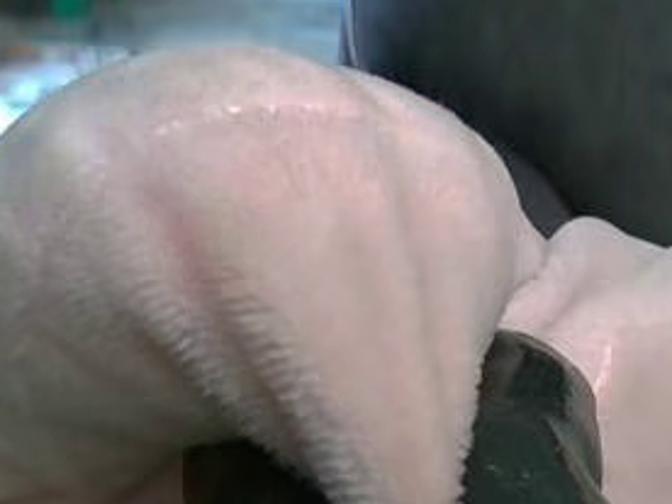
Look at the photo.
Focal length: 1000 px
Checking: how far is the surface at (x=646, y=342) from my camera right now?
11.5 centimeters.
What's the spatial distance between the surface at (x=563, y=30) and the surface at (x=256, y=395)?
76.2 centimeters.
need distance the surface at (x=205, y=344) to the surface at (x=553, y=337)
5.8 centimeters.
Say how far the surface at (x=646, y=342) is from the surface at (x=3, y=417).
7.2 centimeters.
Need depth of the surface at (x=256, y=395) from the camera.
6.2 centimeters.
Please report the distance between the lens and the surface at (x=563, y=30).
78.0 centimeters.
